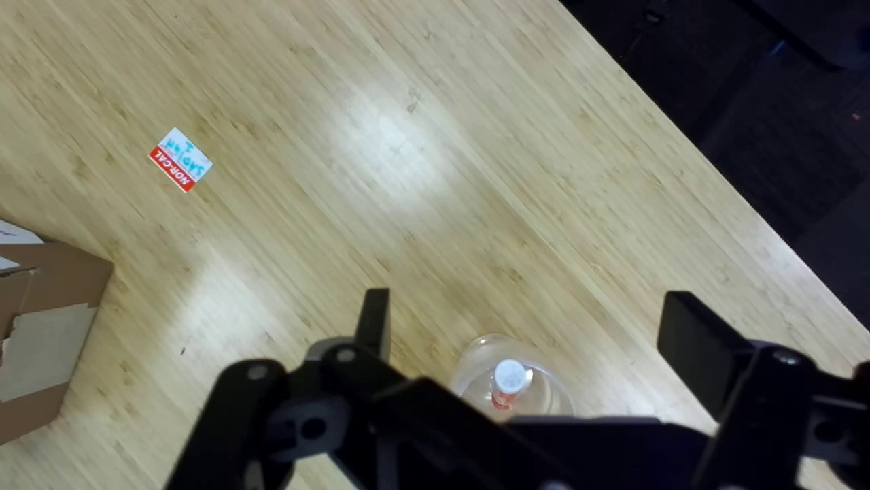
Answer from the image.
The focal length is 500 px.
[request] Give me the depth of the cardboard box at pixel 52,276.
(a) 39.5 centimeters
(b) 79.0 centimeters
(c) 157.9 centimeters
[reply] (a)
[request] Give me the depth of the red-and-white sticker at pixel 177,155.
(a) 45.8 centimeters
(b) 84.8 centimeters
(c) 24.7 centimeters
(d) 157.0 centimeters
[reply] (a)
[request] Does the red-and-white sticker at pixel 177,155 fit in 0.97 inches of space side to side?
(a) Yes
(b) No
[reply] (b)
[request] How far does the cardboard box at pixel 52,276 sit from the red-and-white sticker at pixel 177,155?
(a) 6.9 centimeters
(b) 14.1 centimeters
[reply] (b)
